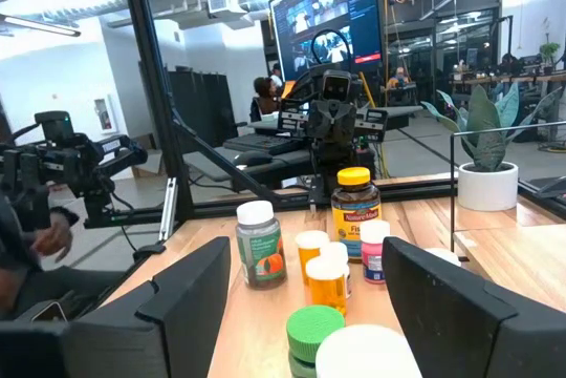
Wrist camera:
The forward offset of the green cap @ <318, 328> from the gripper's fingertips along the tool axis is 104 mm.
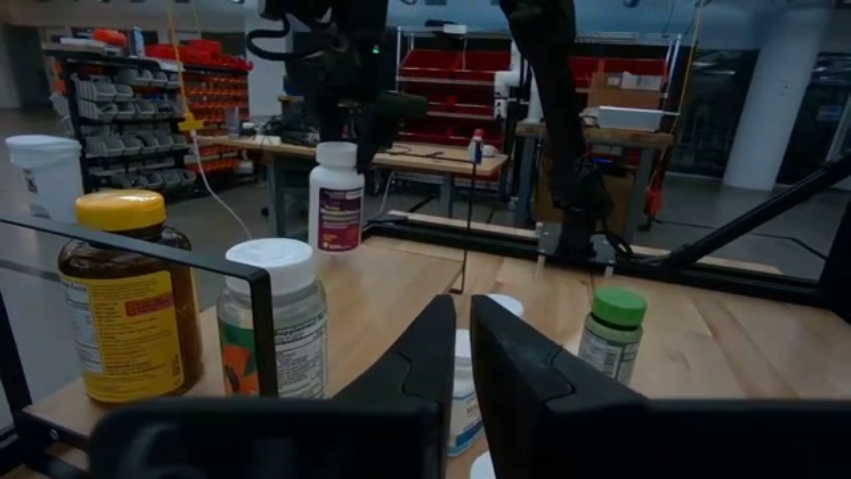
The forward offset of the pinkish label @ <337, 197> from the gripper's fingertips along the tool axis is 421 mm.
